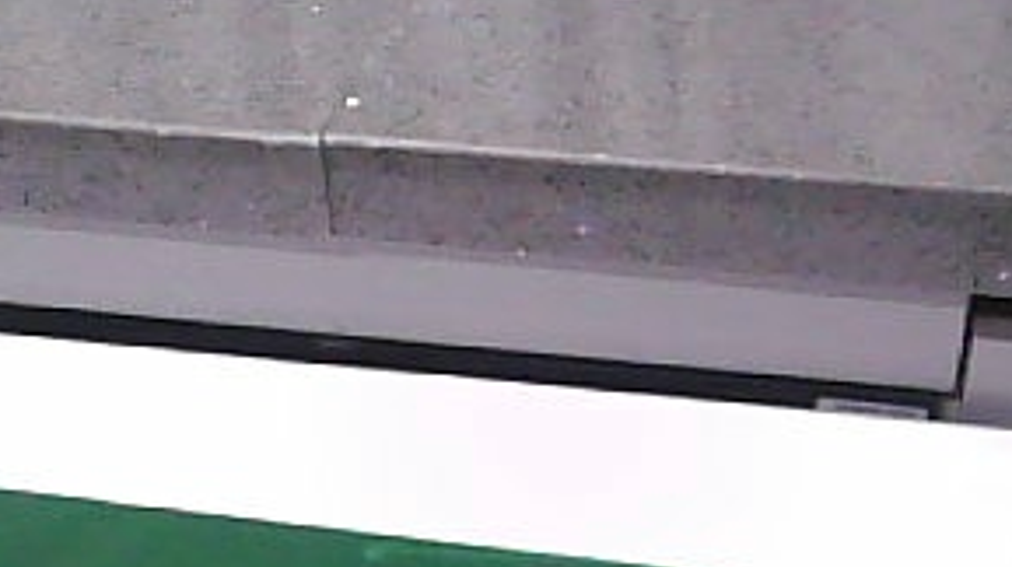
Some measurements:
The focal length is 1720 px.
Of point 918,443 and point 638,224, point 638,224 is higher.
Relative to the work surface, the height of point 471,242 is 5.7 cm.
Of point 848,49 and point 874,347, point 848,49 is higher.
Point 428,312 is 2.1 cm above the work surface.
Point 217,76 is 9.0 cm above the work surface.
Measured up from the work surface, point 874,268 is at 6.1 cm.
